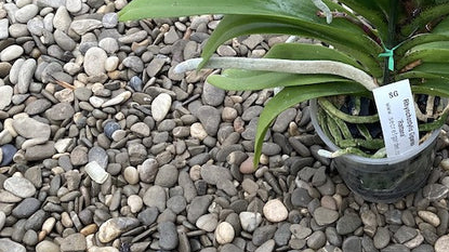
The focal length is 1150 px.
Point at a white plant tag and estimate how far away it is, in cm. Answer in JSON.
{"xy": [397, 118], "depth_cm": 90.7}
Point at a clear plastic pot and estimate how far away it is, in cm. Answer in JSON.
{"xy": [381, 169], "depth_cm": 99.1}
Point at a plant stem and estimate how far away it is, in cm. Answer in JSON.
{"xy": [392, 32], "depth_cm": 94.3}
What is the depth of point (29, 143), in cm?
110.7
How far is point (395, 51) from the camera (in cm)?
95.6
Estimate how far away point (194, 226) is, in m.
1.06
